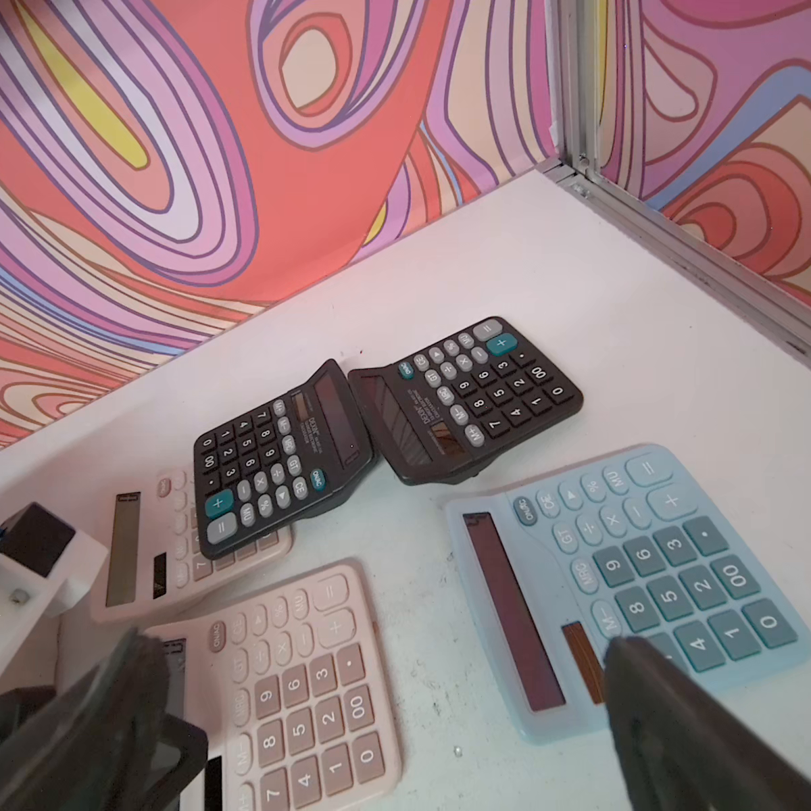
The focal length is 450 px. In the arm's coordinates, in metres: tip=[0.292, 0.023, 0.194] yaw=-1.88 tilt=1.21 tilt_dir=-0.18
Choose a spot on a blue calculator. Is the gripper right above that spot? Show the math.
Blue calculator: pixel (644, 575)
Spot straight below the gripper: (514, 765)
Gap right in the picture ≈ 0.083 m
Gap up in the picture ≈ 0.073 m
Picture right, in the arm's axes = (cos(yaw), sin(yaw)) = (cos(-1.88), sin(-1.88)) = (-0.304, -0.953)
Picture up, in the arm's axes = (-sin(yaw), cos(yaw)) = (0.953, -0.304)
Move = gap right · picture right + gap up · picture up = 0.083 · (-0.304, -0.953) + 0.073 · (0.953, -0.304) = (0.044, -0.101) m
Target = tip + move = (0.292, 0.023) + (0.044, -0.101) = (0.336, -0.078) m
Distance to move = √(0.044² + (-0.101)²) = 0.110 m
Lined up (within 0.02 m)? 0.110 ≥ 0.02, so no
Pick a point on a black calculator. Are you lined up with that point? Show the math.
Black calculator: pixel (282, 462)
Spot straight below the gripper: (514, 765)
Gap right in the picture ≈ -0.152 m
Gap up in the picture ≈ 0.186 m
Picture right, in the arm's axes = (cos(yaw), sin(yaw)) = (cos(-1.88), sin(-1.88)) = (-0.304, -0.953)
Picture up, in the arm's axes = (-sin(yaw), cos(yaw)) = (0.953, -0.304)
Move = gap right · picture right + gap up · picture up = -0.152 · (-0.304, -0.953) + 0.186 · (0.953, -0.304) = (0.223, 0.088) m
Target = tip + move = (0.292, 0.023) + (0.223, 0.088) = (0.515, 0.111) m
Distance to move = √(0.223² + 0.088²) = 0.240 m
Lined up (within 0.02 m)? 0.240 ≥ 0.02, so no
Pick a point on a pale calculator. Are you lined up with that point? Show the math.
Pale calculator: pixel (138, 555)
Spot straight below the gripper: (514, 765)
Gap right in the picture ≈ -0.273 m
Gap up in the picture ≈ 0.129 m
Picture right, in the arm's axes = (cos(yaw), sin(yaw)) = (cos(-1.88), sin(-1.88)) = (-0.304, -0.953)
Picture up, in the arm's axes = (-sin(yaw), cos(yaw)) = (0.953, -0.304)
Move = gap right · picture right + gap up · picture up = -0.273 · (-0.304, -0.953) + 0.129 · (0.953, -0.304) = (0.206, 0.221) m
Target = tip + move = (0.292, 0.023) + (0.206, 0.221) = (0.498, 0.244) m
Distance to move = √(0.206² + 0.221²) = 0.302 m
Lined up (within 0.02 m)? 0.302 ≥ 0.02, so no
